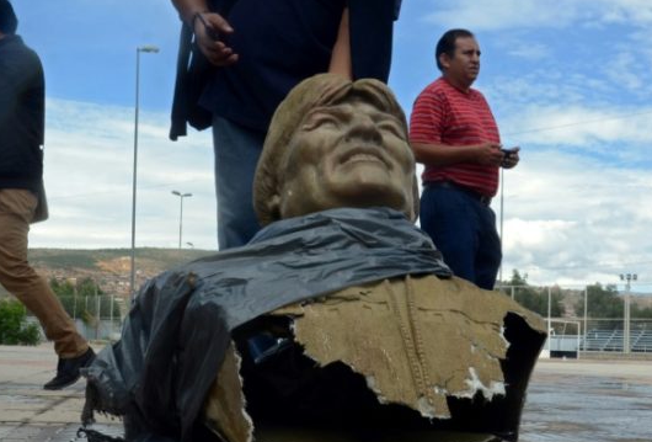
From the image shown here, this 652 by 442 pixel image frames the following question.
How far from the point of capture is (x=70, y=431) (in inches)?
142

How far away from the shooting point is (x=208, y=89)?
12.4ft

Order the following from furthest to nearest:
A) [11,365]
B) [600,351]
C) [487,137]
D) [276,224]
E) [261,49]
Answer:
[600,351], [11,365], [487,137], [261,49], [276,224]

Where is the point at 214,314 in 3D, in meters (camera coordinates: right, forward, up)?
(-0.27, 2.50, -0.22)

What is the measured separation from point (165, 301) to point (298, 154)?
73cm

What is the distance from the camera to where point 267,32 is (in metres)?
3.68

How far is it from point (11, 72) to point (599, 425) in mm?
3627

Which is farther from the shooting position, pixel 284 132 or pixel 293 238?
pixel 284 132

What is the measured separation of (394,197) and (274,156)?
0.46 metres

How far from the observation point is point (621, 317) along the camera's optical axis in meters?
28.6

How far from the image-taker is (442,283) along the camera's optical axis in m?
2.67

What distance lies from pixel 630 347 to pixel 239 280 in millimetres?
27852

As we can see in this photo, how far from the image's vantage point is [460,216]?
16.2ft

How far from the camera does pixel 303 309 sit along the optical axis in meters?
2.45

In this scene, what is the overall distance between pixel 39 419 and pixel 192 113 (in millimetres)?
1316

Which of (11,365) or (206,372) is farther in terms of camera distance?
(11,365)

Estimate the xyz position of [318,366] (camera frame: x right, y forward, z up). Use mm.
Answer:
(-20, 2557, -356)

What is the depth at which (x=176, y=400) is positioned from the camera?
276 centimetres

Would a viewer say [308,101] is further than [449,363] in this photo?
Yes

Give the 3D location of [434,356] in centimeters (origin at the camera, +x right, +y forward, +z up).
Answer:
(25, 241, -31)

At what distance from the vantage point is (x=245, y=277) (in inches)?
102

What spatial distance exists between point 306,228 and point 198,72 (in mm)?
1183

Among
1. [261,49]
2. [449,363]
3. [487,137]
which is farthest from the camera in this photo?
[487,137]
